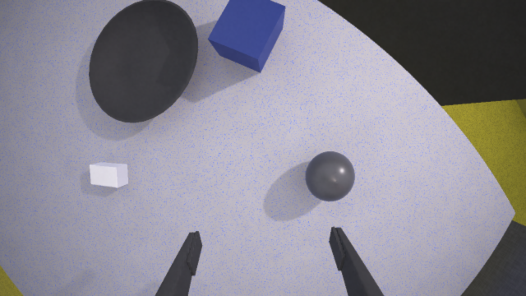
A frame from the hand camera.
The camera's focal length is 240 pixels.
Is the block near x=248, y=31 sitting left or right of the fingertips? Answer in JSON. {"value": "left"}
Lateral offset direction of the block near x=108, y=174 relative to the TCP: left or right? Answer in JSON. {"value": "left"}
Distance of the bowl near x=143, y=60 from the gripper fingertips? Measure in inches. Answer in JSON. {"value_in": 10.7}
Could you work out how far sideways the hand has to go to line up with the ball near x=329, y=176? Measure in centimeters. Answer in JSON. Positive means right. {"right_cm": 6.7}
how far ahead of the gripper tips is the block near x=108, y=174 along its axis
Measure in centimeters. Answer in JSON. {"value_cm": 12.1}
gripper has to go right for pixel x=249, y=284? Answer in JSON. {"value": false}
